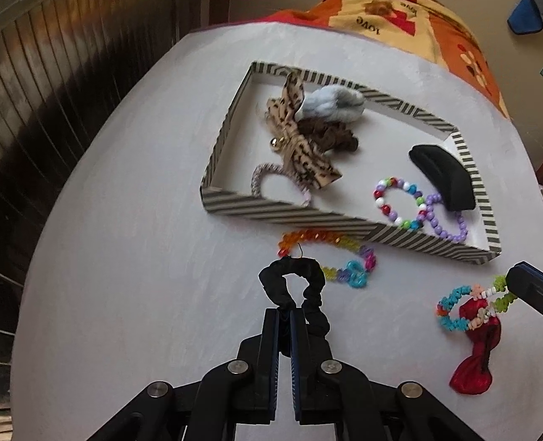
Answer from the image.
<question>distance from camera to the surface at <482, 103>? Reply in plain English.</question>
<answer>36.8 cm or so.</answer>
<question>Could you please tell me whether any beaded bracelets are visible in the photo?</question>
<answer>Yes, there are.</answer>
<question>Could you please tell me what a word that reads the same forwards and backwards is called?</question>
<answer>A palindrome.</answer>
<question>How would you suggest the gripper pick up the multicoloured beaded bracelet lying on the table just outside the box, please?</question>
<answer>Pinch it gently by one section of beads and lift slowly so that the string isn't strained.</answer>
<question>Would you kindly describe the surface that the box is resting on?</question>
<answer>A plain, whitish tabletop.</answer>
